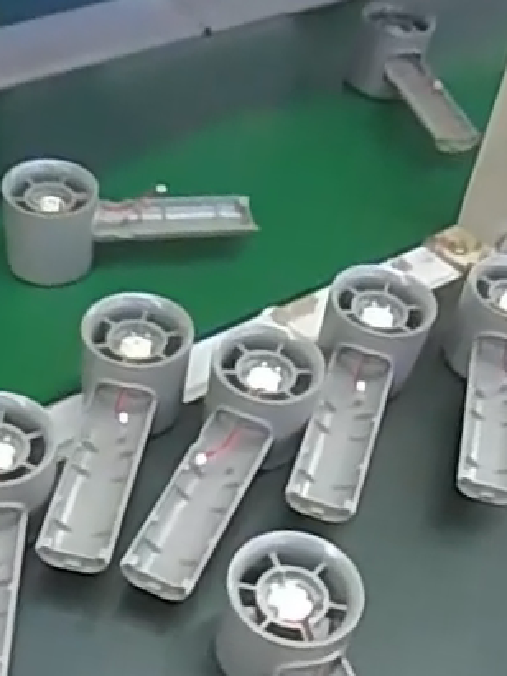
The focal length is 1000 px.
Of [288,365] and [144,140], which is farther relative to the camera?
[144,140]

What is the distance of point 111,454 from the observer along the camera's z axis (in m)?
0.492

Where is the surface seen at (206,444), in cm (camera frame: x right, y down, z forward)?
(-2.3, 5.3, 49.9)

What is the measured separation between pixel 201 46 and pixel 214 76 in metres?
0.027

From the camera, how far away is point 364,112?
870 mm

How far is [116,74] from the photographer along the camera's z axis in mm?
834

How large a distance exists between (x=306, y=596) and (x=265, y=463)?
0.095 meters

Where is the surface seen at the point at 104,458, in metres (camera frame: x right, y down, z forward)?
(-0.073, 0.059, 0.488)

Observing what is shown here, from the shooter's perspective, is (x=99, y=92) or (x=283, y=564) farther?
(x=99, y=92)

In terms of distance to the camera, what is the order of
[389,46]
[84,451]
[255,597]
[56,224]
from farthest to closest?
[389,46] → [56,224] → [84,451] → [255,597]

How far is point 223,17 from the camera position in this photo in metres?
0.889

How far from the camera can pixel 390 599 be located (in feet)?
1.746

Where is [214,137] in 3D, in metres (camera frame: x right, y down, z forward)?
(-0.034, -0.164, 0.863)

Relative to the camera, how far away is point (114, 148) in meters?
0.833

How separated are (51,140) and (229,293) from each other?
19.3 cm

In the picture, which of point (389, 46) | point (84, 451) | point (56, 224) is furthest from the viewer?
point (389, 46)

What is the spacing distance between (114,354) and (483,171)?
0.286 m

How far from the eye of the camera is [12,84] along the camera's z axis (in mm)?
791

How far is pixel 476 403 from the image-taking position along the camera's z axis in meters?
0.548

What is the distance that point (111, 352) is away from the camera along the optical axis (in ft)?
1.680

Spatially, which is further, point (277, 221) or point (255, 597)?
point (277, 221)

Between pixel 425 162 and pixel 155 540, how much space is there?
1.674ft

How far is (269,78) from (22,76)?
207 mm
